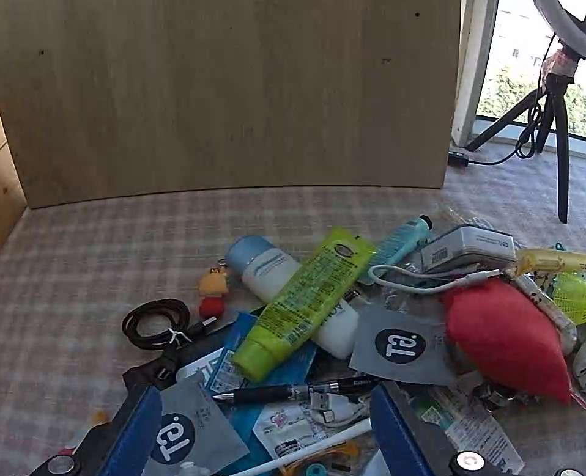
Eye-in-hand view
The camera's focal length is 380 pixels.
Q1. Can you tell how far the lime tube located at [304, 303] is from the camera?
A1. 279mm.

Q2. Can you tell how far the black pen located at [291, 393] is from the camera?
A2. 238mm.

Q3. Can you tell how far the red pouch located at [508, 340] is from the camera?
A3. 199mm.

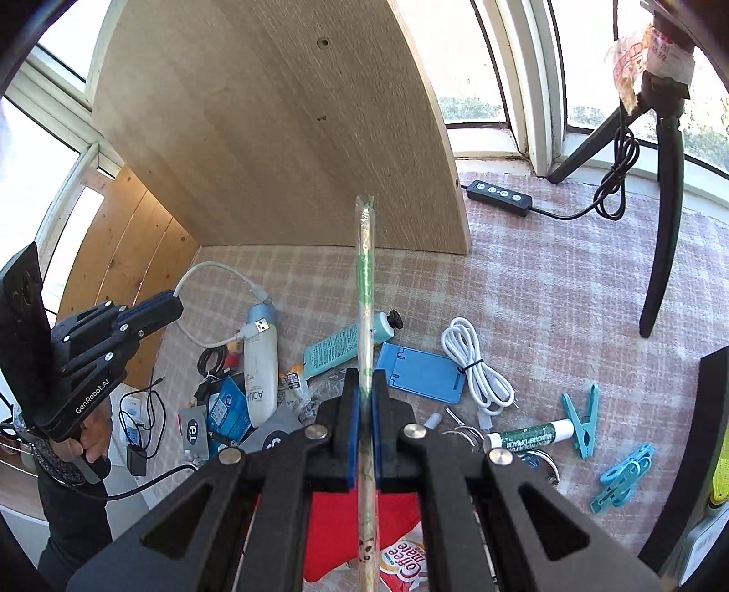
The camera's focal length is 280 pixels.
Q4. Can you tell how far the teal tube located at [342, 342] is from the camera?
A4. 260mm.

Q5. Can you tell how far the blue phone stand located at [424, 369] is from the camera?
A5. 224mm.

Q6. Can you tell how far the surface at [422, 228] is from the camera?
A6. 241mm.

